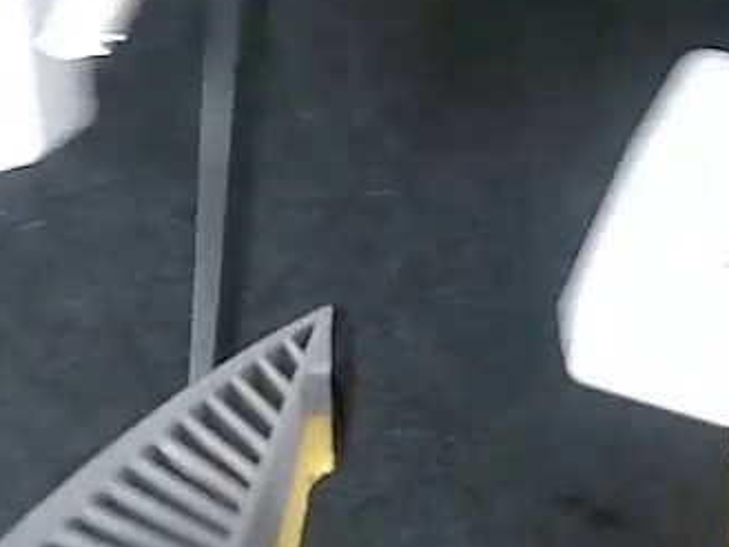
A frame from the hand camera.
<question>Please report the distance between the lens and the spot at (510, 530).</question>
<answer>0.180 meters</answer>
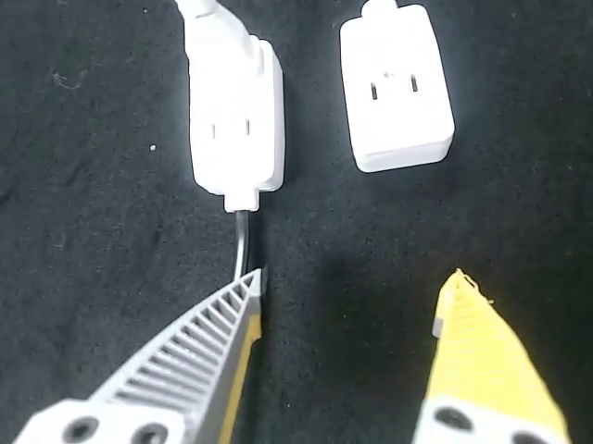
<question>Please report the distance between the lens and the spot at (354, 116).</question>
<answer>0.129 meters</answer>
